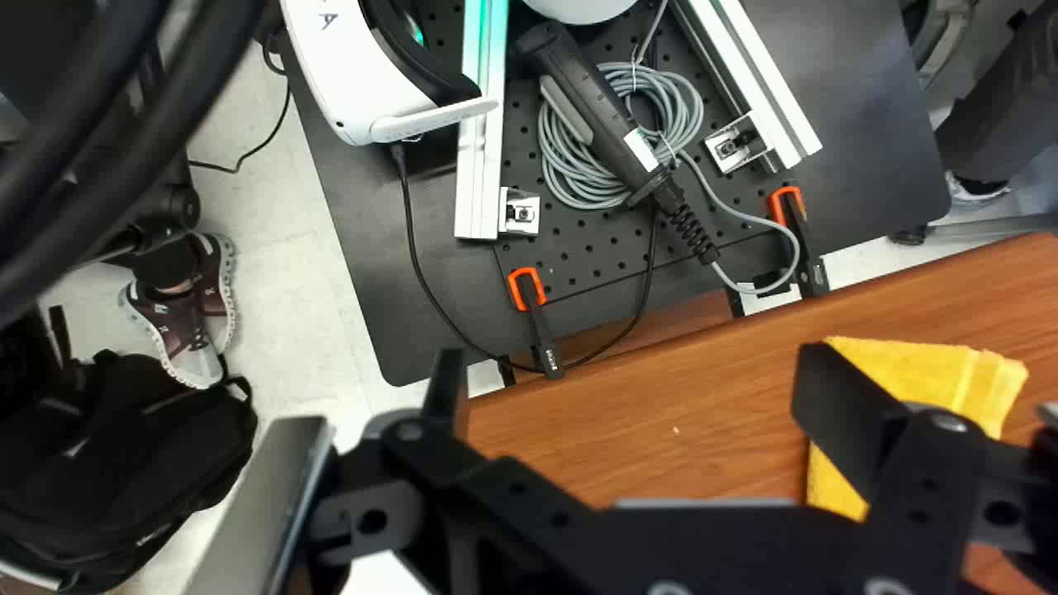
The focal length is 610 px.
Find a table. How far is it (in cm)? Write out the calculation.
Position in the image: (595, 447)
Edge pixels: (756, 315), (805, 480)
Apparent size = √((805 − 756)² + (480 − 315)²) = 172 px
Actual size ≈ 16.3 cm
Distance from the camera = focal length × actual size / apparent size = 610 × 16.3 / 172 = 57.8 cm
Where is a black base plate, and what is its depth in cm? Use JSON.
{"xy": [364, 273], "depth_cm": 58.9}
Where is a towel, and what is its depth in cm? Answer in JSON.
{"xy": [934, 375], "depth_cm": 52.0}
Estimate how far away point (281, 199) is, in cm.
135.4
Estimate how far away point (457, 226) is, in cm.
55.4
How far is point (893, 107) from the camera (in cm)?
59.1
